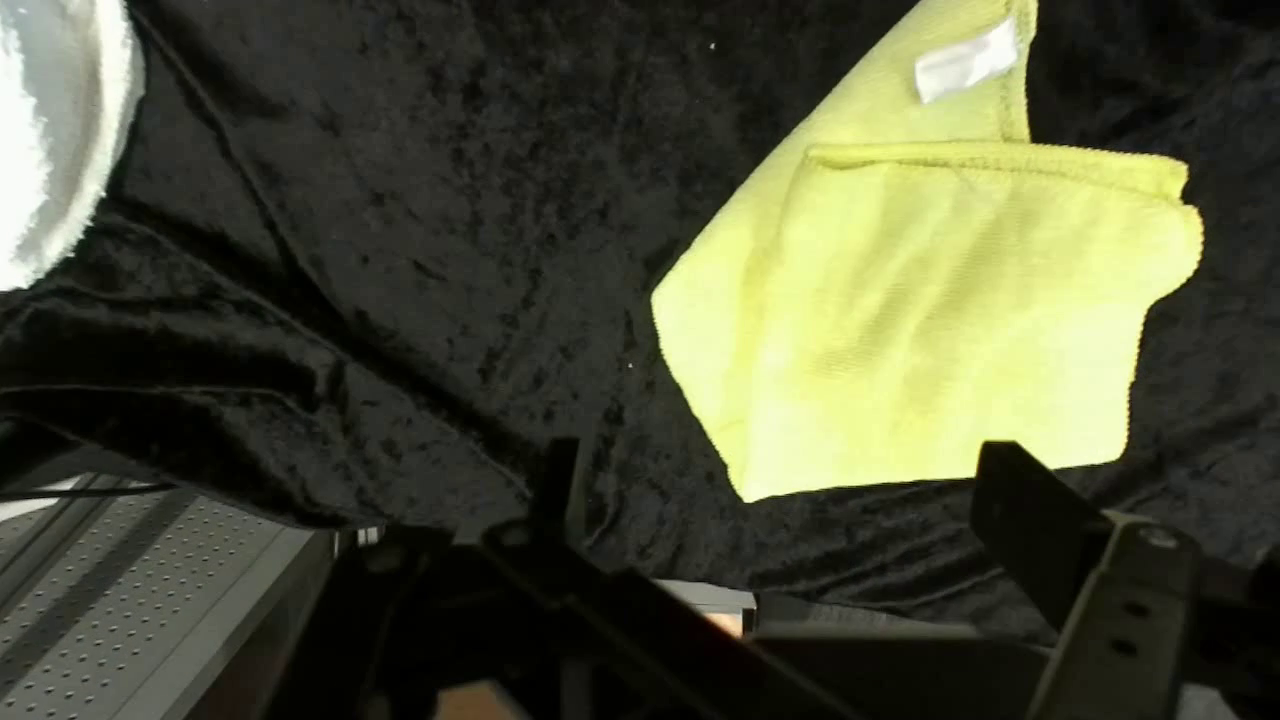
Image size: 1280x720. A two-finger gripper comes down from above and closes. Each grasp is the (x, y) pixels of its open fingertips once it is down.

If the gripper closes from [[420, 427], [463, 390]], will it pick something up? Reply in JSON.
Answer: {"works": true}

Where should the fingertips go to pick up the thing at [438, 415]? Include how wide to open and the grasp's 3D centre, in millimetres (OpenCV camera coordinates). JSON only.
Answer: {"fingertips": [[454, 449], [486, 414]], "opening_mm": 28, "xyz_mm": [-83, 32, 351]}

